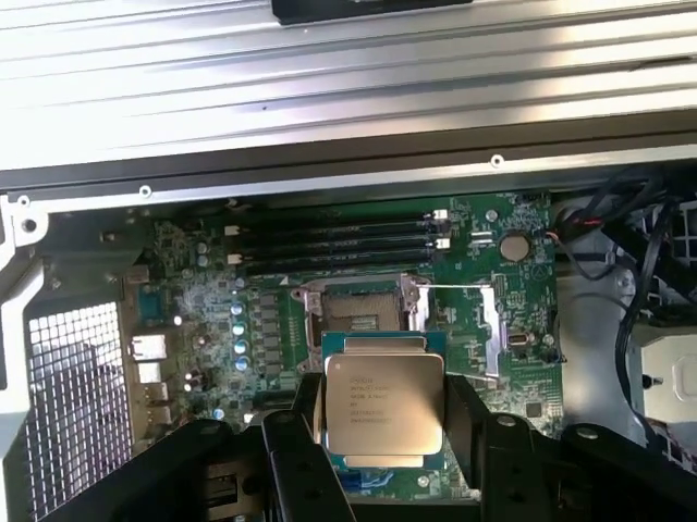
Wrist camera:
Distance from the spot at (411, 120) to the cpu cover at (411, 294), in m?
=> They're about 0.138 meters apart.
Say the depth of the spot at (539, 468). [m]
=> That's 0.081 meters.
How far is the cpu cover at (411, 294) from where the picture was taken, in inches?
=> It's roughly 12.2 inches from the lens.
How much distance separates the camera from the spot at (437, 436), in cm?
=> 13.8 centimeters, roughly.
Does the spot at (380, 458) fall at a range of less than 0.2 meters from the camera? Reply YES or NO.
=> YES
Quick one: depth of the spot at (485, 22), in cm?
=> Depth: 33.0 centimeters.
